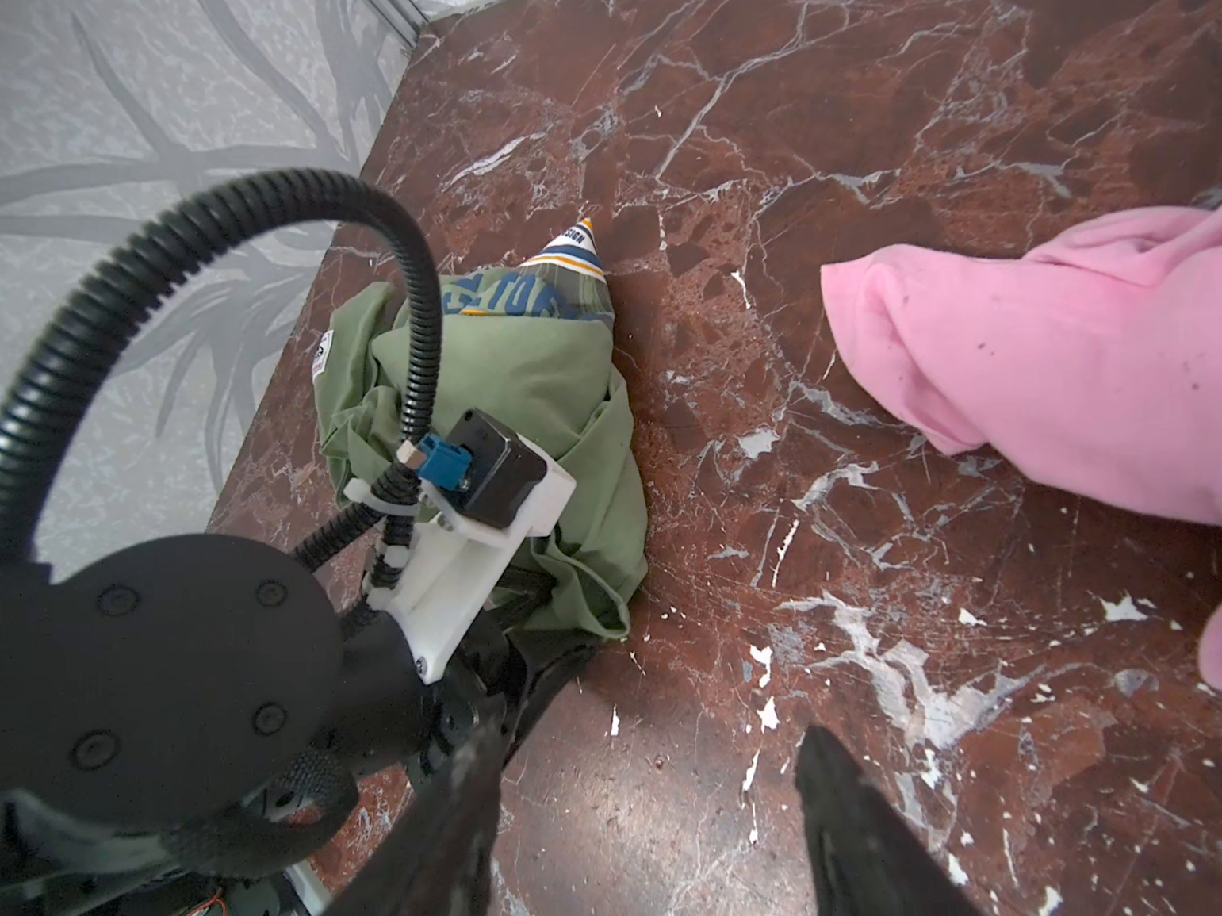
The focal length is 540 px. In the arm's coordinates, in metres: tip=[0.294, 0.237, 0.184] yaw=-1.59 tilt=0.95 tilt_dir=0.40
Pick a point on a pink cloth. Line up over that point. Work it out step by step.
Pink cloth: at (1094, 392)
Going straight down, the gripper lands at: (834, 697)
Offset right in the image ≈ 0.110 m
Offset up in the image ≈ 0.097 m
Image right, in the arm's axes = (cos(yaw), sin(yaw)) = (cos(-1.59), sin(-1.59)) = (-0.019, -1.000)
Image up, in the arm's axes = (-sin(yaw), cos(yaw)) = (1.000, -0.019)
Move = offset right · image right + offset up · image up = 0.110 · (-0.019, -1.000) + 0.097 · (1.000, -0.019) = (0.095, -0.112) m
New position = tip + move = (0.294, 0.237) + (0.095, -0.112) = (0.389, 0.125) m
Distance to move = √(0.095² + (-0.112)²) = 0.147 m
Lined up before moving (within 0.02 m)? 0.147 ≥ 0.02, so no
